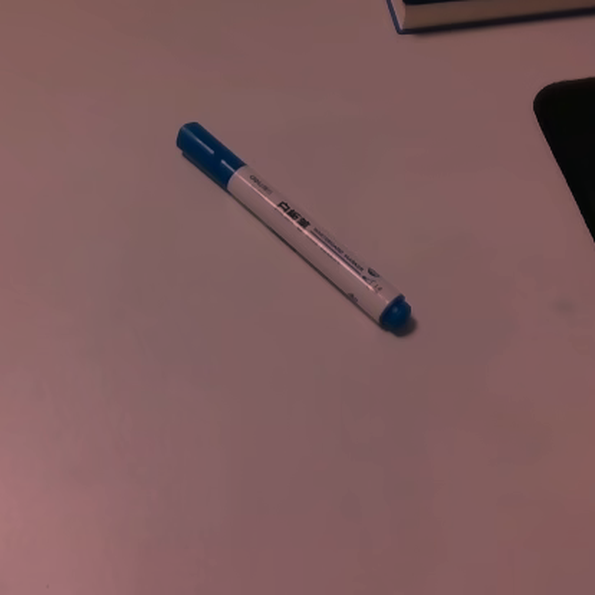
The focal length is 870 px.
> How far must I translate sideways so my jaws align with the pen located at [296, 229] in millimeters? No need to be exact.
Right: 28 mm.
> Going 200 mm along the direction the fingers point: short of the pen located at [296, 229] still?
Yep.
